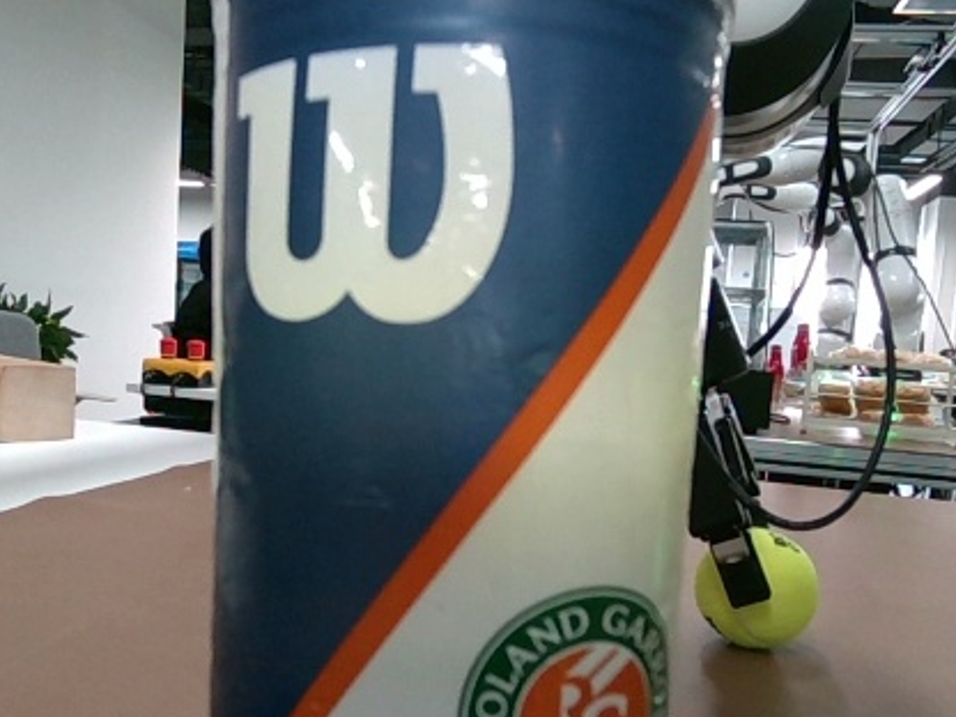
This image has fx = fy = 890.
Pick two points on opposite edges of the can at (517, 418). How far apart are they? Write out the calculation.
Physical size ≈ 5.8 cm
Endpoints: (218, 415), (694, 421)
Size in pixels = sqrt((694 - 218)^2 + (421 - 415)^2) = 476 px
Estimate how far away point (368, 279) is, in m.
0.096
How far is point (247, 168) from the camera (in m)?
0.102
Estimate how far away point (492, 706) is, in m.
0.099
